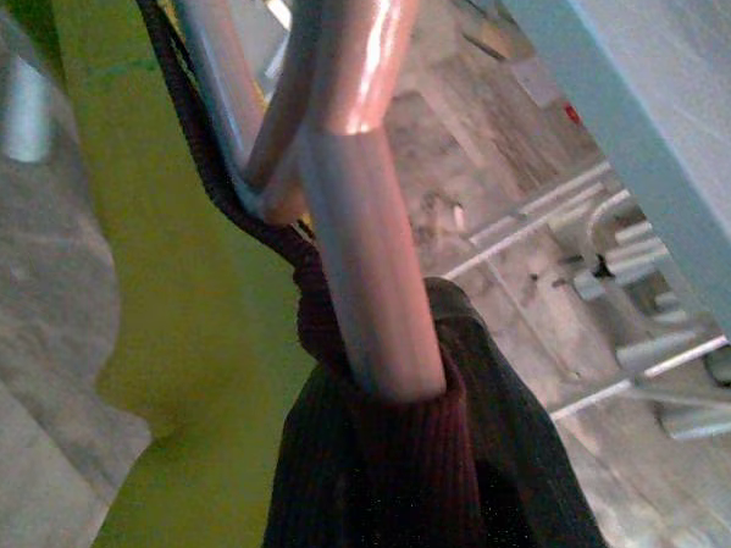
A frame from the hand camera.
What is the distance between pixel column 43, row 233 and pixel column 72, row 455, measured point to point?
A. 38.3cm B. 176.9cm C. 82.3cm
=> A.
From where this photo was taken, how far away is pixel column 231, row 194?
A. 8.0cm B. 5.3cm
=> A.
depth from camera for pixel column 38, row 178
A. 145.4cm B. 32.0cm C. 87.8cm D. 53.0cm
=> C.
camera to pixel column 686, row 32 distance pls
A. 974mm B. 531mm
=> B.
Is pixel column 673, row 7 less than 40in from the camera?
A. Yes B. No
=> A.
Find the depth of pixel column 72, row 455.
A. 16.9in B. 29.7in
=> B.
